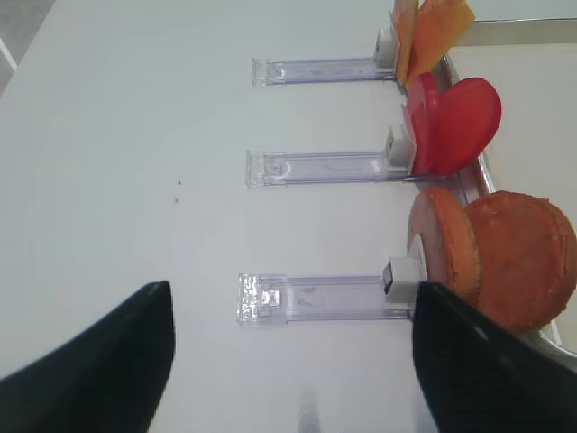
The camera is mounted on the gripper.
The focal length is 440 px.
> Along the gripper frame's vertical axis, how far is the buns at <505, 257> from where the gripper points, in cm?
The TCP, moving up or down in the gripper frame to center on the buns at <505, 257>, needs to go 6.7 cm down.
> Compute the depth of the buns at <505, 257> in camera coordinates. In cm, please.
Measured from the camera, the buns at <505, 257> are 27.9 cm away.
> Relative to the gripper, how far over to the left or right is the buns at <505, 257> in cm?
The horizontal offset in the image from the tool tip to the buns at <505, 257> is 13.6 cm to the right.
